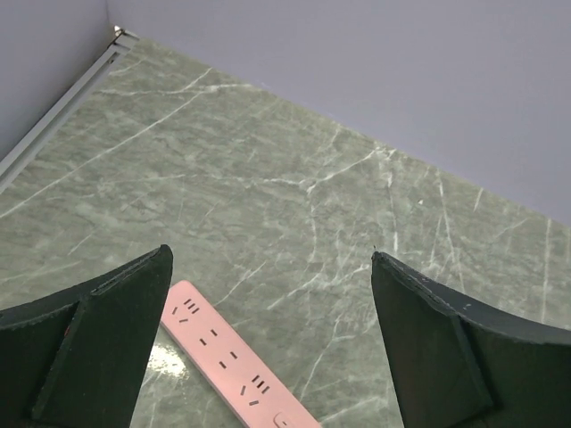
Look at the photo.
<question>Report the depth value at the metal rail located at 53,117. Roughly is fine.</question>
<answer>17 in</answer>
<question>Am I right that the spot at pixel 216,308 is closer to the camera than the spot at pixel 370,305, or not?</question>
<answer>Yep</answer>
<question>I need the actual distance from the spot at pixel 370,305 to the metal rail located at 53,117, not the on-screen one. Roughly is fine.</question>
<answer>18 in</answer>
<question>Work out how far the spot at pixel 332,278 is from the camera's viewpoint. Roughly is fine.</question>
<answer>17 in</answer>
